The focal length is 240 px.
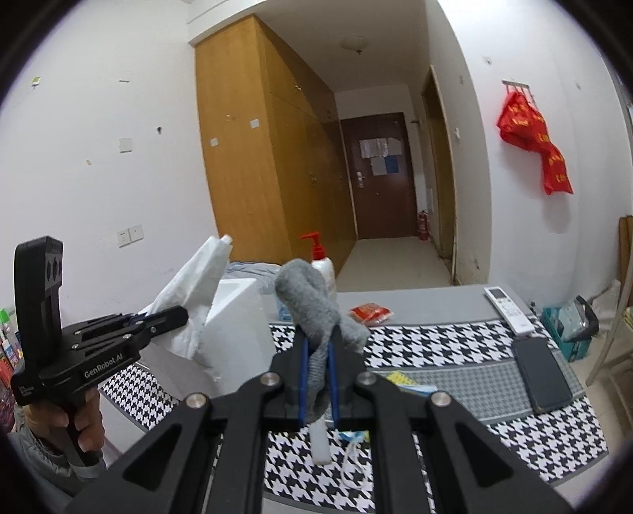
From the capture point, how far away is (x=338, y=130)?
329.0cm

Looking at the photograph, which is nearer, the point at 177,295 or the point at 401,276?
the point at 177,295

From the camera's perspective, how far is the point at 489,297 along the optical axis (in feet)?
1.495

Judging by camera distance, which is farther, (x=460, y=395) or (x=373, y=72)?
(x=373, y=72)

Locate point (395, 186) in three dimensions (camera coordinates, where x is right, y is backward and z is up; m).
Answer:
(1.244, -3.551, 1.304)

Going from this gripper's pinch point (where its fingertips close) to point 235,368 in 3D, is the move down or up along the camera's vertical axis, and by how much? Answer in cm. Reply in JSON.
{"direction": "down", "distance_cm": 10.6}

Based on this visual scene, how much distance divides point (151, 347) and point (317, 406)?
29.8cm

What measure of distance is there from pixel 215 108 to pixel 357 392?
193.6 centimetres

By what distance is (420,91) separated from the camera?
211.3 cm

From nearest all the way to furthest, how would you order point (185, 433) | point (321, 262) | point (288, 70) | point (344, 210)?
point (185, 433)
point (321, 262)
point (288, 70)
point (344, 210)

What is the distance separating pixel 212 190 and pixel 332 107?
2554 millimetres

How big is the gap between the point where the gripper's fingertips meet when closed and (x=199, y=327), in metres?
0.131

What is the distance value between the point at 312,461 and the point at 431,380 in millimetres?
210

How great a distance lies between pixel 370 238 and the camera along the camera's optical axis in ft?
13.096

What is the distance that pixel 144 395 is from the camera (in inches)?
13.49

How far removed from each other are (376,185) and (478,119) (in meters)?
2.754

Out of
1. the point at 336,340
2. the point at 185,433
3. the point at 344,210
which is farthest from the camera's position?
the point at 344,210

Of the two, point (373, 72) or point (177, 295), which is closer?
point (177, 295)

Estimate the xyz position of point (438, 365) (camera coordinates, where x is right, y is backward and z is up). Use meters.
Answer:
(0.197, -0.336, -0.157)

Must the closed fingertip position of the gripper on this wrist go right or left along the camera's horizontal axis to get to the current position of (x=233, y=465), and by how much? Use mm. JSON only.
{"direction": "left", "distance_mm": 20}

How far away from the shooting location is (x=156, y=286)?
1201 millimetres

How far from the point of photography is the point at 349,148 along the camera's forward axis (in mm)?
3531

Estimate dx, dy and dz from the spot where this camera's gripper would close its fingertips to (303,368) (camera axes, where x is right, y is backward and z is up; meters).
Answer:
(-0.006, 0.049, 0.002)

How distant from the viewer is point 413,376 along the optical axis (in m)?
0.329

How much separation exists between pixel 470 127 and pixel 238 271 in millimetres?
1846

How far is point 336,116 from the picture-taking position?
3263 mm

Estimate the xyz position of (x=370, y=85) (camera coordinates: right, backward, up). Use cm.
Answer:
(83.8, -294.4, 289.8)
